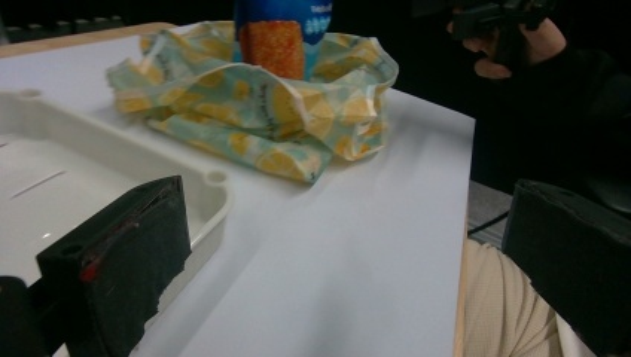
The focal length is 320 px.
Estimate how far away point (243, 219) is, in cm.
23.6
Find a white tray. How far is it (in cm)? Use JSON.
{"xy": [75, 159], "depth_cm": 24.2}
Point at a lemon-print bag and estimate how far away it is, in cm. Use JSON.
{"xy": [279, 122], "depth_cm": 28.7}
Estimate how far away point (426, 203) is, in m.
0.301
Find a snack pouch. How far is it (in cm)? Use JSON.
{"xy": [282, 26], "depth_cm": 30.0}
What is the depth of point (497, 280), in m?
0.314
